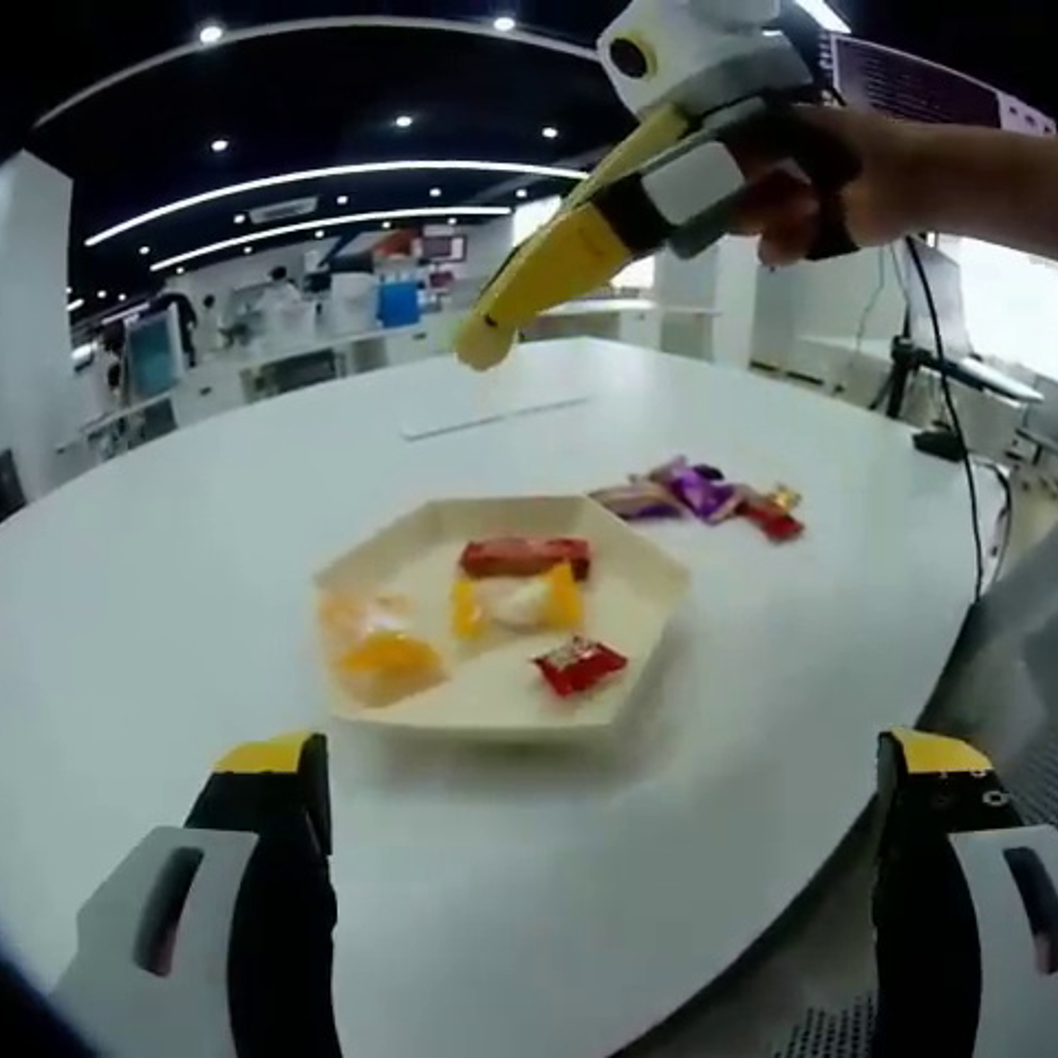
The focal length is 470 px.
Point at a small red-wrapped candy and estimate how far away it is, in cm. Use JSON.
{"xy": [580, 664], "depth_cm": 21.6}
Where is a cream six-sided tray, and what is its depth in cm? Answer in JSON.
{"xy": [620, 578], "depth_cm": 29.4}
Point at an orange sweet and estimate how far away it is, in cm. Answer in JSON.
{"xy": [386, 655], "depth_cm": 20.4}
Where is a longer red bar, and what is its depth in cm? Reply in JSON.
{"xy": [525, 556], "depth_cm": 29.6}
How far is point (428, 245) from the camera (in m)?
4.304
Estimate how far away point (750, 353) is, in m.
4.101
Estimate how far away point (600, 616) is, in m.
0.267
